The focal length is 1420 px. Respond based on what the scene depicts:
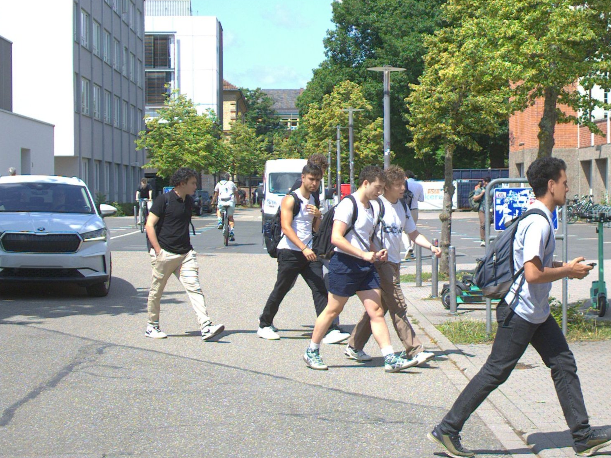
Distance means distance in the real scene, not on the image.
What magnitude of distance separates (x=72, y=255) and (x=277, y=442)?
1017 centimetres

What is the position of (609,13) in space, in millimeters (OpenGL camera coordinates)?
(3041, 2137, -14122)

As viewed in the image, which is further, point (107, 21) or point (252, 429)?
point (107, 21)

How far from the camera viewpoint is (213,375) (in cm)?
1196

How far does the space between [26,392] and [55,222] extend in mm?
8236

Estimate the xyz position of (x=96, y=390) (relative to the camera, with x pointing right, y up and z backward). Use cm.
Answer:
(-160, -123, -1089)

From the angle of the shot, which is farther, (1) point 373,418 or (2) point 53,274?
(2) point 53,274

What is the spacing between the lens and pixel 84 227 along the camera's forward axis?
61.3ft

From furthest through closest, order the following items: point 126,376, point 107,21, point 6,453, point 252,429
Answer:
point 107,21 → point 126,376 → point 252,429 → point 6,453

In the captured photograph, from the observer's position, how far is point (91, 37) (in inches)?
2908

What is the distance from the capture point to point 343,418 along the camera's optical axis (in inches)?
388

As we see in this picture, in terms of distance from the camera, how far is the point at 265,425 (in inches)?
373

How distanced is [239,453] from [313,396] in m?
2.49

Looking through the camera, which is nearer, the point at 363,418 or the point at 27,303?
the point at 363,418

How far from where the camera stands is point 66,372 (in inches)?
470

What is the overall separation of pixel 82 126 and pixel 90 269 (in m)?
54.8

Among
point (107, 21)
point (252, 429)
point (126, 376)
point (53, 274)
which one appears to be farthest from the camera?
point (107, 21)

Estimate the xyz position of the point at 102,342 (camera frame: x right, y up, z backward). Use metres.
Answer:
(-2.05, -1.14, -14.36)

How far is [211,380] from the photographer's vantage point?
1152cm

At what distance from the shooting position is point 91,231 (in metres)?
18.6

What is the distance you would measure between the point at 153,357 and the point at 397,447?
4.91 metres

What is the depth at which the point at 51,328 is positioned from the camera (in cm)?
1554

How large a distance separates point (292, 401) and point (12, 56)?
177 feet
